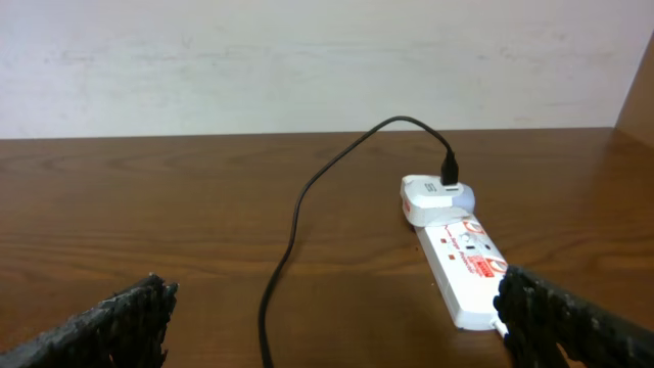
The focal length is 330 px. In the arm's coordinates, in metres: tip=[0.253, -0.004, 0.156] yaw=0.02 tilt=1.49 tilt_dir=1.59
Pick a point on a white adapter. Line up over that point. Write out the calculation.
White adapter: pixel (434, 194)
Spot straight below the gripper: below the image
Gap right in the image ~ 0.109 m
Gap up in the image ~ 0.224 m
Image right, in the arm's axes = (cos(yaw), sin(yaw)) = (cos(0.02), sin(0.02)) = (1.000, 0.020)
Image up, in the arm's axes = (-sin(yaw), cos(yaw)) = (-0.020, 1.000)
Move = gap right * image right + gap up * image up = 0.109 * (1.000, 0.020) + 0.224 * (-0.020, 1.000) = (0.105, 0.226) m
Goal = tip + move = (0.253, -0.004) + (0.105, 0.226) = (0.358, 0.222) m
Length of the move = sqrt(0.105**2 + 0.226**2) = 0.249 m
Lined up to begin with (within 0.02 m)? 0.249 >= 0.02, so no
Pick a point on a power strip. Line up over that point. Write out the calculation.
Power strip: pixel (464, 268)
Spot straight below the gripper: below the image
Gap right in the image ~ 0.122 m
Gap up in the image ~ 0.155 m
Image right, in the arm's axes = (cos(yaw), sin(yaw)) = (cos(0.02), sin(0.02)) = (1.000, 0.020)
Image up, in the arm's axes = (-sin(yaw), cos(yaw)) = (-0.020, 1.000)
Move = gap right * image right + gap up * image up = 0.122 * (1.000, 0.020) + 0.155 * (-0.020, 1.000) = (0.119, 0.157) m
Goal = tip + move = (0.253, -0.004) + (0.119, 0.157) = (0.372, 0.153) m
Length of the move = sqrt(0.119**2 + 0.157**2) = 0.197 m
Lined up to begin with (within 0.02 m)? 0.197 >= 0.02, so no
